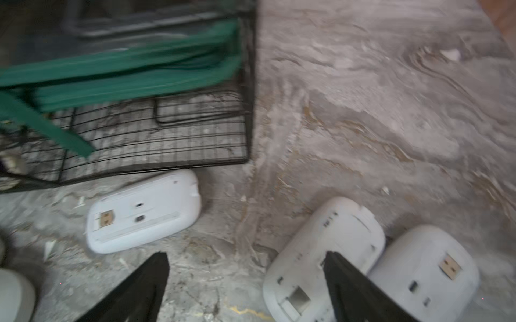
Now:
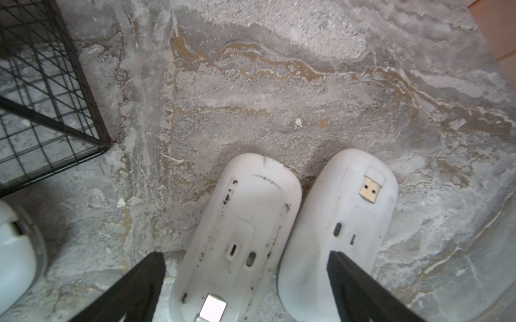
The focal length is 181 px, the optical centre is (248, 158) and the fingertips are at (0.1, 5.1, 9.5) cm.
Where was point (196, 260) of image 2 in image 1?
[295, 257]
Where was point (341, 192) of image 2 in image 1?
[422, 257]
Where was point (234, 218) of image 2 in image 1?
[329, 239]
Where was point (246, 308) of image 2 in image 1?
[324, 311]
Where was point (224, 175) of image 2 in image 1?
[325, 206]
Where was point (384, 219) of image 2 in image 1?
[461, 299]
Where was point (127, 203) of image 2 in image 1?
[247, 200]
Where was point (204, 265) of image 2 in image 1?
[300, 263]
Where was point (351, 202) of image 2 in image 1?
[430, 269]
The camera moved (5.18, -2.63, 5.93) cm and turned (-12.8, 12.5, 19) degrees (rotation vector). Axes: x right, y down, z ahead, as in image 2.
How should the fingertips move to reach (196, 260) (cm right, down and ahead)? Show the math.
Same point in image 1: (295, 257)
Lens distortion: small
With the camera's turn undone = (295, 257) rotated by (12.8, -12.5, -19) degrees = (273, 195)
Shift in x = 273 - 196 = 77 px
Pixels from centre = 273 - 248 = 25 px
Depth = (focal length × move right - pixels from centre × move ahead) / shift = (181 × 5.18 - 25 × 5.93) / 77 = (937.58 - 148.25) / 77 = 789.33 / 77 = 10.3 cm
Right of the camera ≈ -2.9 cm
Down from the camera ≈ 5.4 cm
Offset = (right, down, depth) - fingertips = (-2.9, 5.4, 10.3) - (0.1, 5.1, 9.5) = (-3.0, 0.3, 0.8) cm
Would closing now pinch that exact spot? maybe
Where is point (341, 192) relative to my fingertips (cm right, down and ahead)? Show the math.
Same point in image 1: (422, 257)
Lens distortion: small, but non-square pixels can throw off triangulation
Depth ≈ 11.9 cm
Right of the camera ≈ 6.2 cm
Down from the camera ≈ 2.1 cm
Offset = (right, down, depth) - fingertips = (6.2, 2.1, 11.9) - (0.1, 5.1, 9.5) = (6.1, -3.0, 2.4) cm
Would closing now pinch that exact spot? no
